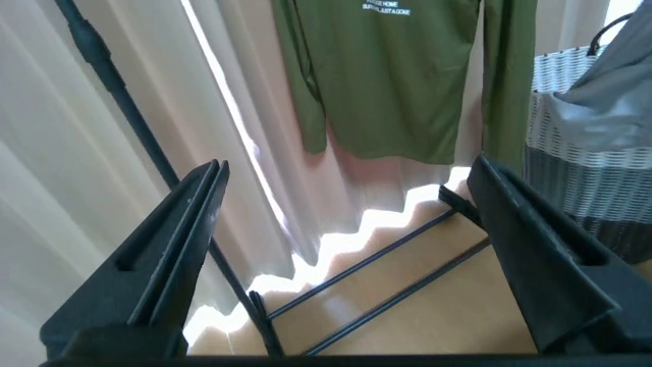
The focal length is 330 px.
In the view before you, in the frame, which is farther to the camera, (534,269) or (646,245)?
(646,245)

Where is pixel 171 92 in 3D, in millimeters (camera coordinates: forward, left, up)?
(689, 314, 186)

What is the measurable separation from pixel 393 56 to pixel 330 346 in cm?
71.1

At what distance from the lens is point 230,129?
737 mm

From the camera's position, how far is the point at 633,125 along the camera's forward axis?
2.072 feet

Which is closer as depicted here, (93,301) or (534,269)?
(93,301)

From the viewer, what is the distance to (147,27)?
0.609m

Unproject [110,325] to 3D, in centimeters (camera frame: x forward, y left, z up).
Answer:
(8.1, 5.3, -3.6)

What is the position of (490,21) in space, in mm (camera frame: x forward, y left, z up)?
(504, -257, 244)

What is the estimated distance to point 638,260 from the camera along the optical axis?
0.799 meters

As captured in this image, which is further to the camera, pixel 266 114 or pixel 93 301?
pixel 266 114

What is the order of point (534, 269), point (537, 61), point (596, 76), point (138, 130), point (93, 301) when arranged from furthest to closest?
point (537, 61)
point (596, 76)
point (138, 130)
point (534, 269)
point (93, 301)

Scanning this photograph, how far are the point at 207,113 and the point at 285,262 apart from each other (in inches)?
19.84

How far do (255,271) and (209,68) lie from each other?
2.084 feet

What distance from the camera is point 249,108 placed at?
71.8cm

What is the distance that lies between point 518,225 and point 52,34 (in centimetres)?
69.4

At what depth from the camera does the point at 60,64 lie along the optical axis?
0.564 meters

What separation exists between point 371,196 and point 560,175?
0.517 m

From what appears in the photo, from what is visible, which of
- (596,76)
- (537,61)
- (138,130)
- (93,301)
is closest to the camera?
(93,301)

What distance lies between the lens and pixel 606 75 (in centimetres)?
61.3

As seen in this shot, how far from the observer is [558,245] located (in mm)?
105

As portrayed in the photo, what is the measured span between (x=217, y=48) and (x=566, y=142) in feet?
2.476

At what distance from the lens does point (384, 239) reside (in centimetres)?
107.6
